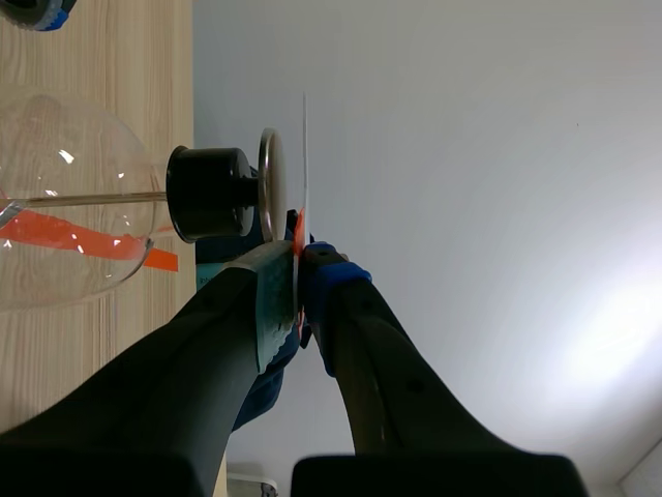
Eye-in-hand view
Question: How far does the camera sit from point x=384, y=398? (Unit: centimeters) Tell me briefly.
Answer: Depth: 6.4 cm.

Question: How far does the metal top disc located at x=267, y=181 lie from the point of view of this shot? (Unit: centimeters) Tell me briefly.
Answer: Its depth is about 14.8 cm.

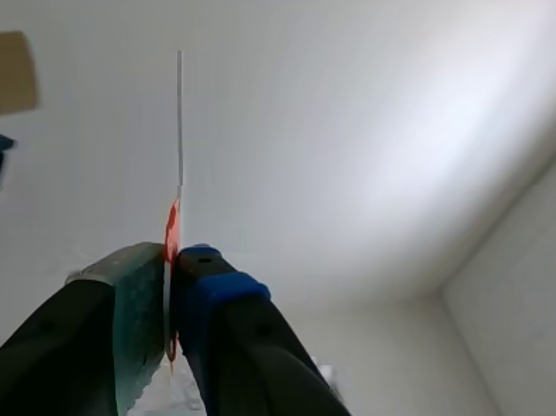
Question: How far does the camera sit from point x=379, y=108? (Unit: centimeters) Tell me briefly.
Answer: Depth: 140.5 cm.

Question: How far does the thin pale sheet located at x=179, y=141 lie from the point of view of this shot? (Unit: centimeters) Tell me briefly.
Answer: Its depth is about 127.9 cm.

